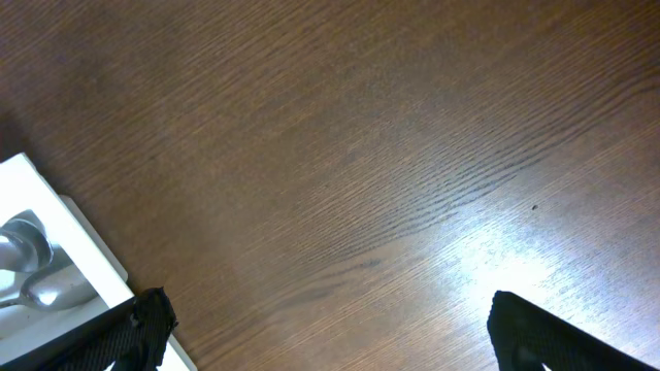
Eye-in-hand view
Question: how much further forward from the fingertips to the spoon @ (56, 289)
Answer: 12.0 cm

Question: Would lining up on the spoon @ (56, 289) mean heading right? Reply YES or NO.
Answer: NO

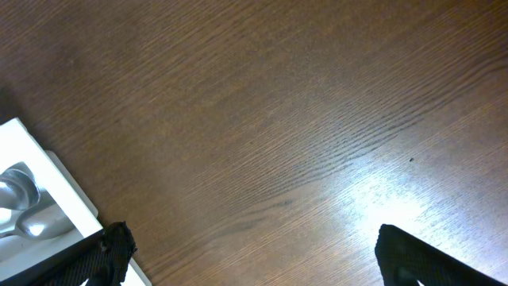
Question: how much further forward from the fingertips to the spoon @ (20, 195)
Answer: 12.4 cm

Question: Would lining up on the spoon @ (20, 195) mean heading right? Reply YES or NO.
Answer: NO

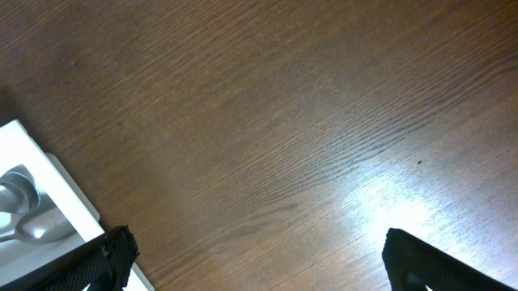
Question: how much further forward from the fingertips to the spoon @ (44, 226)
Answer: 12.0 cm

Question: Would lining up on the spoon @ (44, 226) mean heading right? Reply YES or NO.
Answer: NO

